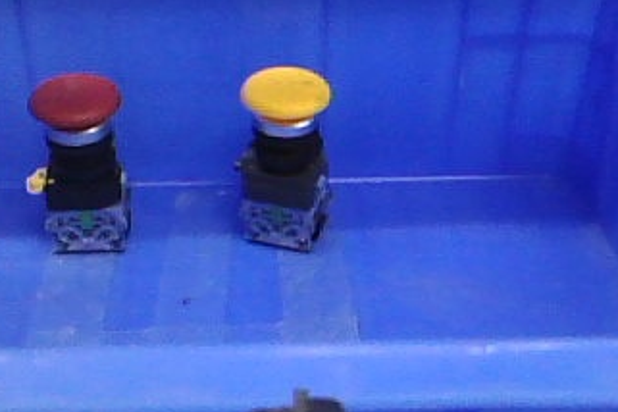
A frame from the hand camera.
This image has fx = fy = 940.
the red button camera distance ... 38.7 cm
the red button grasp width ... 3.7 cm
